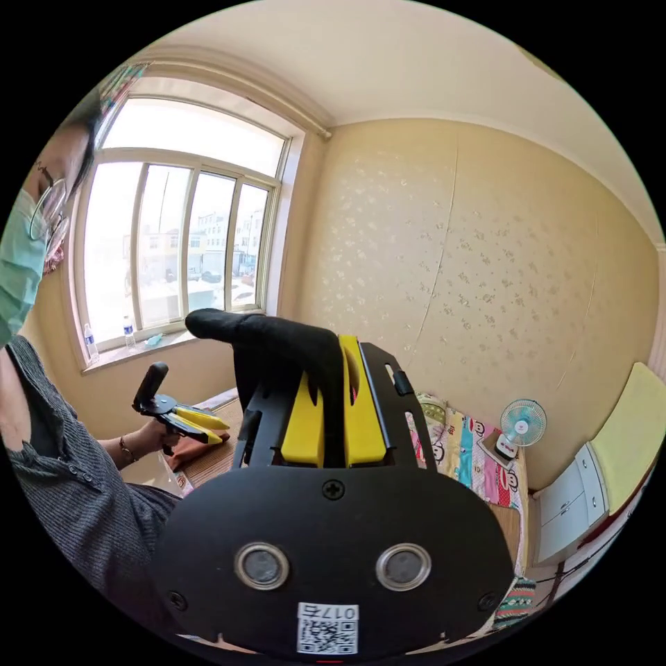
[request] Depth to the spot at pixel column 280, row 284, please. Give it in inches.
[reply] The spot at pixel column 280, row 284 sits about 67.7 in away.
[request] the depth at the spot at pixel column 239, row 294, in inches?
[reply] It's roughly 64.4 in from the lens.
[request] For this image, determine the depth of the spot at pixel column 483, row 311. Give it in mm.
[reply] Approximately 1092 mm.
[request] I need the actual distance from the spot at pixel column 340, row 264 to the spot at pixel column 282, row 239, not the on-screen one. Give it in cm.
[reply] Straight line: 57.3 cm.
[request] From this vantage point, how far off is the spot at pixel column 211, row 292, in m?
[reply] Around 1.383 m.
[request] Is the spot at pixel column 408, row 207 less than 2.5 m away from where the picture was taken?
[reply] Yes.
